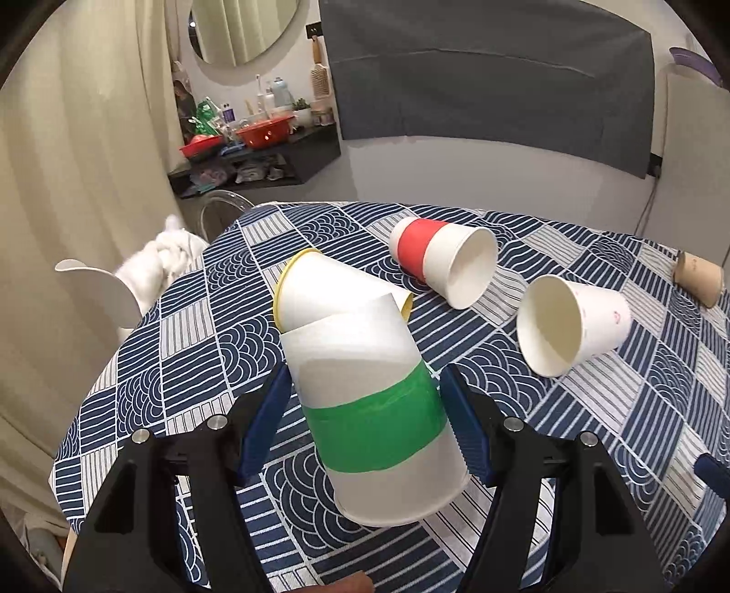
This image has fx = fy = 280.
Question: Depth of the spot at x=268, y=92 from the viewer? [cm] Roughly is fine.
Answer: That's 81 cm.

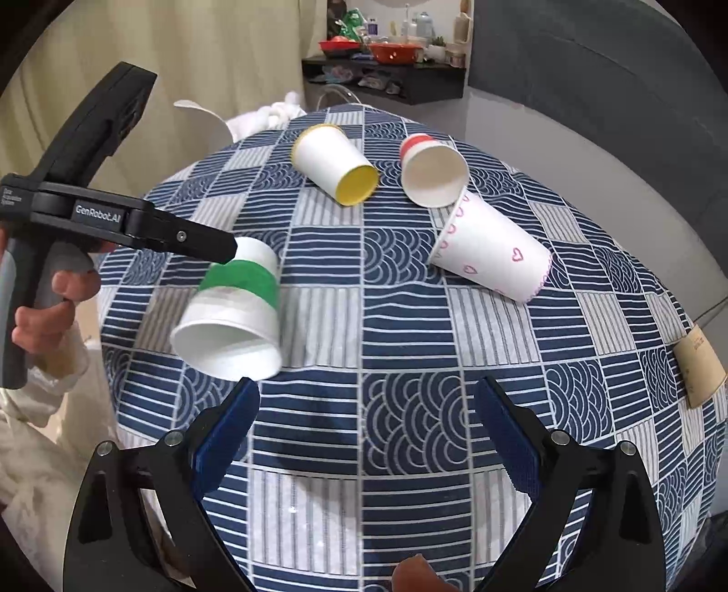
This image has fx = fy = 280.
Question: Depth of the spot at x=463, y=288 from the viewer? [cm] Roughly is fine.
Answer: That's 23 cm.

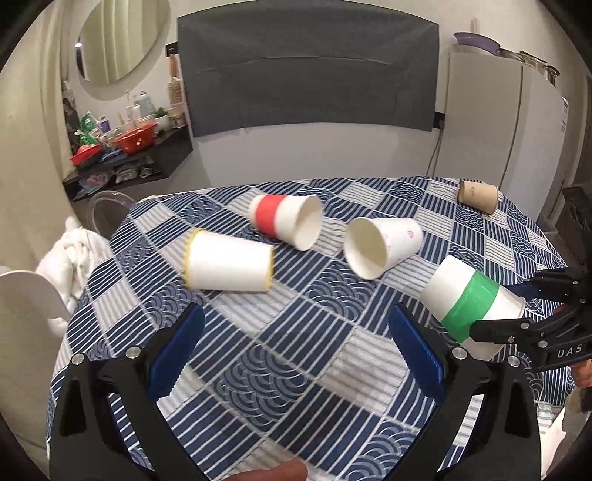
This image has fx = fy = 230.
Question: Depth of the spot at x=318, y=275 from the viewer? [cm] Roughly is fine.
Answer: That's 28 cm.

